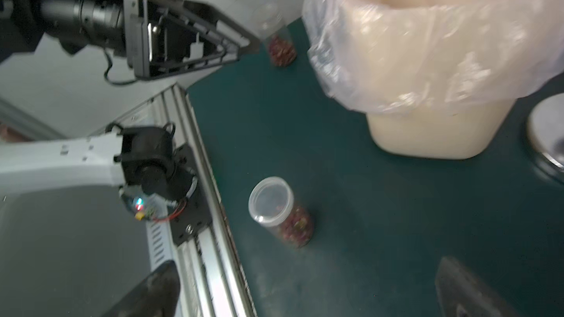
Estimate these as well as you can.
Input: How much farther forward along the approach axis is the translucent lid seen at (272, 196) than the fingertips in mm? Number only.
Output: 207
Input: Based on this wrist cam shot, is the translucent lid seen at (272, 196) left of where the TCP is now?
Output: Yes.
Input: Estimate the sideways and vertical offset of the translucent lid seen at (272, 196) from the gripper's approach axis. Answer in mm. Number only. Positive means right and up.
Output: -47, -143
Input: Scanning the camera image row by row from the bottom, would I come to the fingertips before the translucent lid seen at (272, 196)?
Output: Yes.
